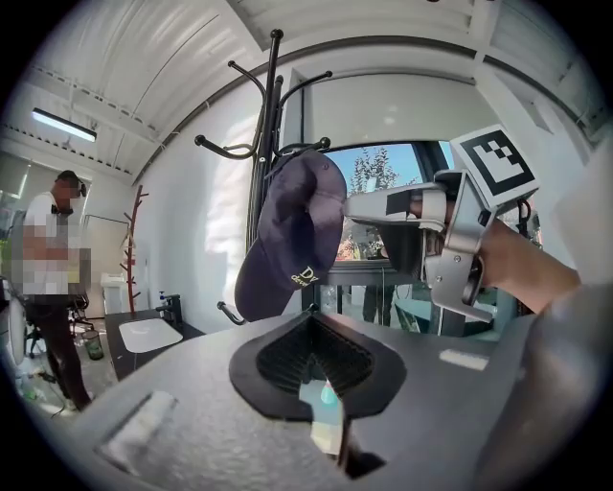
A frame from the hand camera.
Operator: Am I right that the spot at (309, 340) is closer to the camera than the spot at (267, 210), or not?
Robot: yep
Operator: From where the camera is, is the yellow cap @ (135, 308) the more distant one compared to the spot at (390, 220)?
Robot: yellow cap not visible
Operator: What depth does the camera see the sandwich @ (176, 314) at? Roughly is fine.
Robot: sandwich not visible
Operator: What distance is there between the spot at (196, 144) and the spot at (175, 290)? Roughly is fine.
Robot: about 39 inches
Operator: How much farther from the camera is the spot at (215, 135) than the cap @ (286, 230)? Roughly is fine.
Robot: about 24 inches
